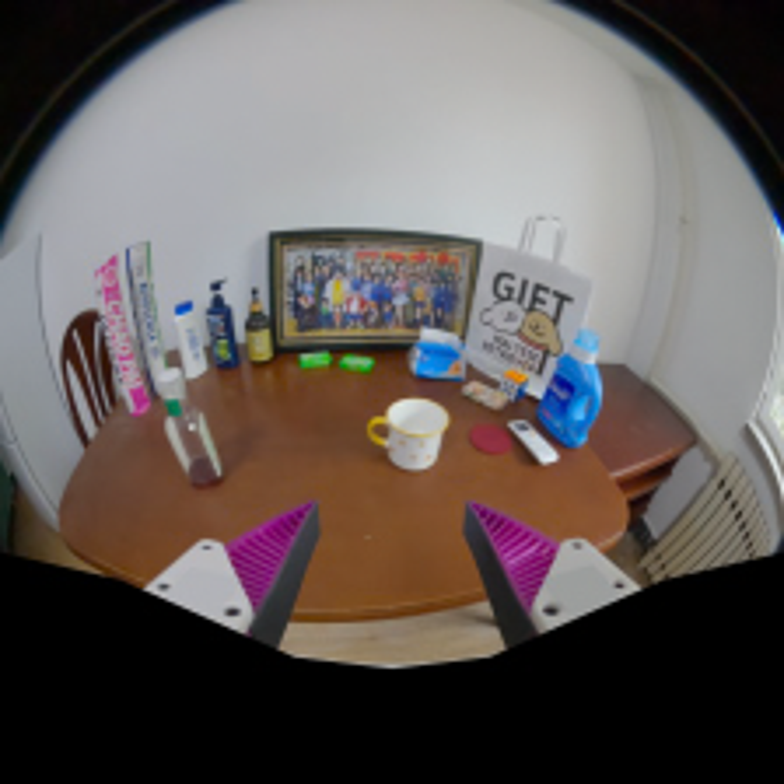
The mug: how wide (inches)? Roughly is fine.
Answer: 5 inches
